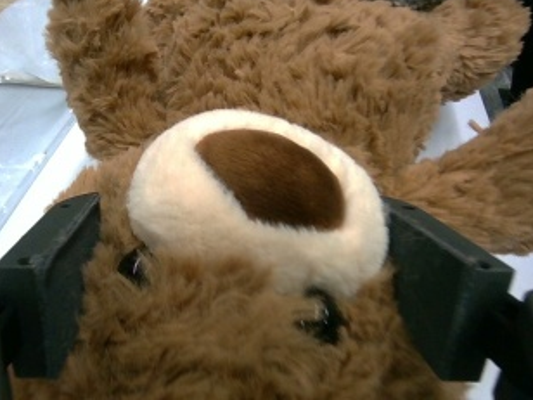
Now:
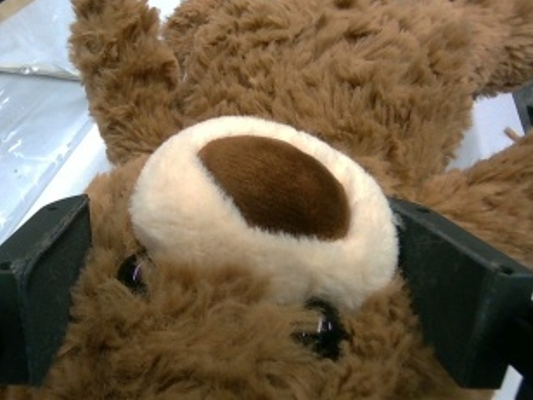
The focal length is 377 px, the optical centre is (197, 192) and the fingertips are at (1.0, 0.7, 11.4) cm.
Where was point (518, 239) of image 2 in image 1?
[485, 223]
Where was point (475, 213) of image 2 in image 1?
[446, 200]
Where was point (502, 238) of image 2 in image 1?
[471, 222]
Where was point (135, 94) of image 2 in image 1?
[118, 85]
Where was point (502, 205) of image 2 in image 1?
[471, 191]
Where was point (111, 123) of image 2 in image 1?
[93, 115]
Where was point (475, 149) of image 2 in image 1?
[442, 140]
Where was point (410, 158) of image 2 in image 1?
[389, 148]
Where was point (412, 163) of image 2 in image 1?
[391, 153]
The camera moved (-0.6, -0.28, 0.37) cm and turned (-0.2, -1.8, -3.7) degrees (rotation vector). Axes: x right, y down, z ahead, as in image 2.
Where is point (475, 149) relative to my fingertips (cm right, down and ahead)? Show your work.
Same point in image 1: (442, 140)
Lens distortion: small
With the camera's turn undone = (442, 140) rotated by (0.2, 1.8, 3.7) degrees = (462, 154)
Disparity in x = 462 − 475 = -13 px
Pixels from centre = 462 − 197 = 265 px
Depth = (focal length × move right − pixels from centre × move ahead) ÷ disparity = (377 × (-0.6) − 265 × 0.37) ÷ (-13) = (-226.2 − 98.05) ÷ (-13) = -324.25 ÷ (-13) = 24.9 cm
Right of the camera = (x − centre x) × depth ÷ focal length = (475 − 197) × 24.9 ÷ 377 = 18.4 cm
Down from the camera = (y − centre y) × depth ÷ focal length = (149 − 192) × 24.9 ÷ 377 = -2.8 cm
From the fingertips = (right, down, depth) − fingertips = (18.4, -2.8, 24.9) − (1.0, 0.7, 11.4) = (17.4, -3.5, 13.5) cm
If I closed now, would that point be between the fingertips? no
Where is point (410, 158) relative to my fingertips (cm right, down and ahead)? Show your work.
Same point in image 1: (389, 148)
Lens distortion: small
With the camera's turn undone = (389, 148) rotated by (0.2, 1.8, 3.7) degrees = (407, 159)
Disparity in x = 407 − 410 = -3 px, too small to triangulate
Depth ≈ 13.4 cm
Right of the camera = (x − centre x) × depth ÷ focal length = (410 − 197) × 13.4 ÷ 377 = 7.6 cm
Down from the camera = (y − centre y) × depth ÷ focal length = (158 − 192) × 13.4 ÷ 377 = -1.2 cm
From the fingertips = (right, down, depth) − fingertips = (7.6, -1.2, 13.4) − (1.0, 0.7, 11.4) = (6.6, -1.9, 2.0) cm
If I closed now, would that point be between the fingertips? no
